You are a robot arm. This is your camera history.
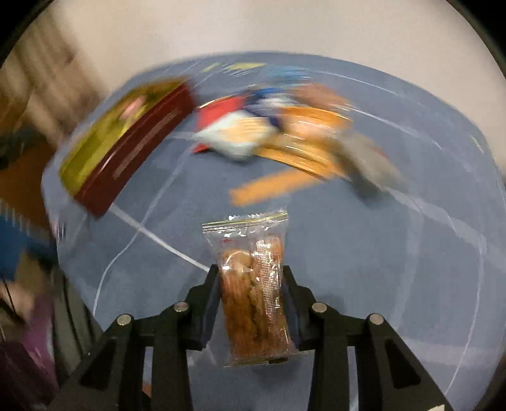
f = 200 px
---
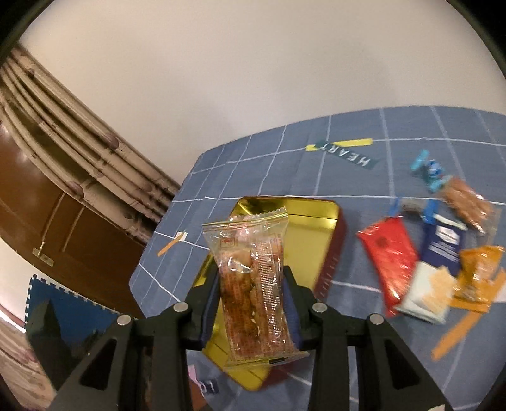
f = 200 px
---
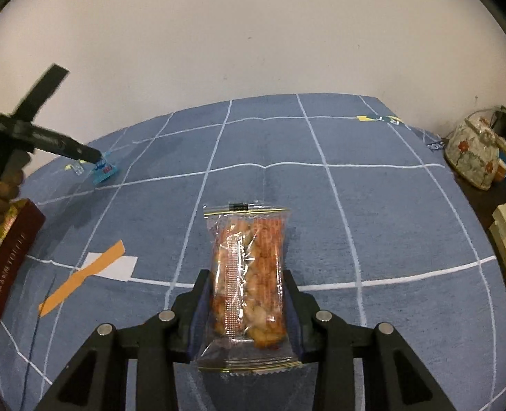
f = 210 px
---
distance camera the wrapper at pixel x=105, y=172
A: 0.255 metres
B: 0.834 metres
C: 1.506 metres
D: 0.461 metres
A

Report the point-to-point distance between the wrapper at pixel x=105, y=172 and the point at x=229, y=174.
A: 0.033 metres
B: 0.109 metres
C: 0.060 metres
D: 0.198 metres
D

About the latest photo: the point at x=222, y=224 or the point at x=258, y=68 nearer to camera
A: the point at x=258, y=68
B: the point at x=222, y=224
B

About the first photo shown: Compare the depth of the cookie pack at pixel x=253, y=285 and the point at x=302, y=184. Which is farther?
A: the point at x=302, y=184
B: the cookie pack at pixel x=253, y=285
A

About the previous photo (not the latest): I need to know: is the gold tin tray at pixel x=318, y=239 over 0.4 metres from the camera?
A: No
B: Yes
A

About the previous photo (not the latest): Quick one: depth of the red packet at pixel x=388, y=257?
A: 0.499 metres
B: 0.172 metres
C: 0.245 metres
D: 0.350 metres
B

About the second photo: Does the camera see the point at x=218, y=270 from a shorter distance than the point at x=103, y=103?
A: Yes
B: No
A

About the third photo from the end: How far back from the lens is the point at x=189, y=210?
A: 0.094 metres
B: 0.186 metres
B

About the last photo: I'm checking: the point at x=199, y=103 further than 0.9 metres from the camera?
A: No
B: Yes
A

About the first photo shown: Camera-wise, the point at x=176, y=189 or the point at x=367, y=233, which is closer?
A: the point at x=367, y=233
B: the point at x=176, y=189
A

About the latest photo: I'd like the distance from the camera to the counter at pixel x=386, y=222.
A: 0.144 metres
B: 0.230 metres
A

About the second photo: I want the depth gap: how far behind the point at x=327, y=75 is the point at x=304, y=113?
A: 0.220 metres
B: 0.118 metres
B

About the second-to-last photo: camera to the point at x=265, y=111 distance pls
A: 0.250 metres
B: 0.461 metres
B

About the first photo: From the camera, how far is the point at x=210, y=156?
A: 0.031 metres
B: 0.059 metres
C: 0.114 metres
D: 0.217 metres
D

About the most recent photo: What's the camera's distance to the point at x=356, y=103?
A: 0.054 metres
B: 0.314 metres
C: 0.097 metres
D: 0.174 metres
B

